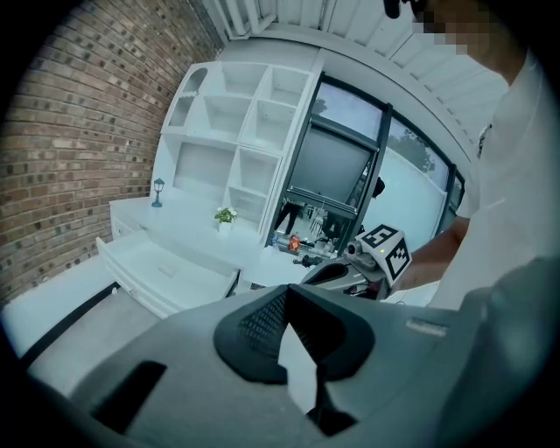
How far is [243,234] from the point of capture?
77.8 cm

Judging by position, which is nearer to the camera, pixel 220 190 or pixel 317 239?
pixel 220 190

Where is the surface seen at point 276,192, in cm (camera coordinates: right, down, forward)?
(-3.9, -19.3, 84.3)

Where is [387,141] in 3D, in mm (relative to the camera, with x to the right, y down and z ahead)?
(1223, -950, 1152)

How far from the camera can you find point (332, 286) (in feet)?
0.592

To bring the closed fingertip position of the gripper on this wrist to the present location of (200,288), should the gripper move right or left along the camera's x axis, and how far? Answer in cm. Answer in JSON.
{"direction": "left", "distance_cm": 33.7}

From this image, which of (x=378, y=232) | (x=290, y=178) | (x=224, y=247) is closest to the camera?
(x=378, y=232)

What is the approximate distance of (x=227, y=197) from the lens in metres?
0.826

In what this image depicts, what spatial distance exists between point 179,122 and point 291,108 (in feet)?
2.920

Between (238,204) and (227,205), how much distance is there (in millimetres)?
180

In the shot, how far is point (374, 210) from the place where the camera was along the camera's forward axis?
4.699 ft

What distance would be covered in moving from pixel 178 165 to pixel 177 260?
0.986 m

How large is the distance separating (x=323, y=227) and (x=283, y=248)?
565mm

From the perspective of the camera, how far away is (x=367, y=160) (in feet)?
4.367

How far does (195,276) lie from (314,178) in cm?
142.7

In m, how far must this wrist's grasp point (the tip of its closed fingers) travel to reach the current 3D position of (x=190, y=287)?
0.534

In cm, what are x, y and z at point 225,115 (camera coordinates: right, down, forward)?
(-46.6, -87.9, 86.2)

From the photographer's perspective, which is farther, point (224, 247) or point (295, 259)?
point (295, 259)

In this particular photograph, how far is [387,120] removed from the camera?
1099 millimetres

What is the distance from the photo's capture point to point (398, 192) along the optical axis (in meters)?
1.376

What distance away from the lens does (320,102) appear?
1.177 m

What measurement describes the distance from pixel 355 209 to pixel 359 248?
139.2 centimetres

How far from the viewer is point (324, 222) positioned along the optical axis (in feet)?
5.192

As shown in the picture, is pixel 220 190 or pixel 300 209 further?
pixel 300 209

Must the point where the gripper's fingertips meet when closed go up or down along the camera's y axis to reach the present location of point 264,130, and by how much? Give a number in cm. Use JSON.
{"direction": "up", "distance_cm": 75.8}

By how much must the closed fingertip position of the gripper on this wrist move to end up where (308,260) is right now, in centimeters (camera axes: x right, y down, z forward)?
(27.4, 35.0, 126.0)

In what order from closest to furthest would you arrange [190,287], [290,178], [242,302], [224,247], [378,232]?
[242,302] < [378,232] < [190,287] < [224,247] < [290,178]
